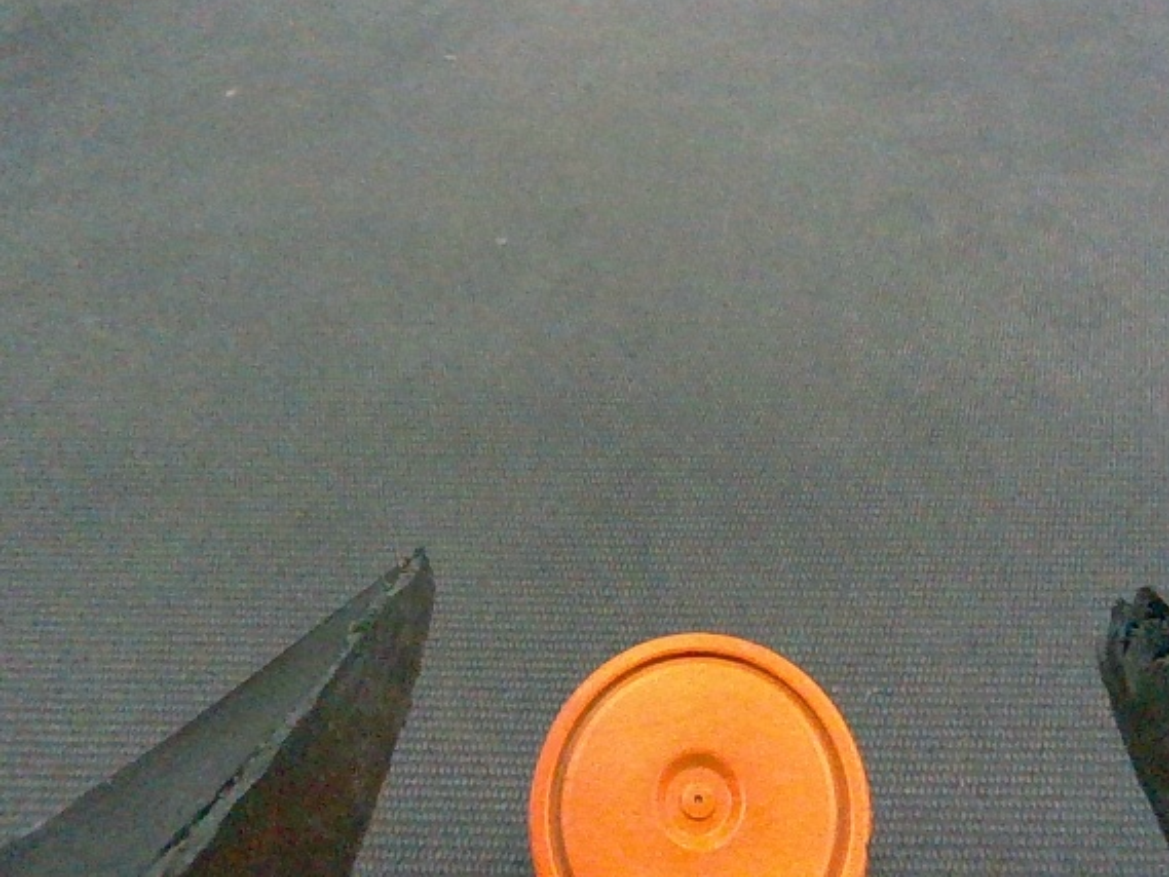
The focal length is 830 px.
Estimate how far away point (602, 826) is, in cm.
10.6
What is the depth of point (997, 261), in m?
0.30
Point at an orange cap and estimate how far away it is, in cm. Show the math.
Location: (701, 758)
Edge pixels: (541, 754), (859, 754)
Span in the image = 859 - 541 = 318 px
Physical span: about 4.3 cm
Distance = focal length * physical span / span in the image = 830 * 4.3 / 318 = 11.2 cm
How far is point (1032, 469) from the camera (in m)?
0.24
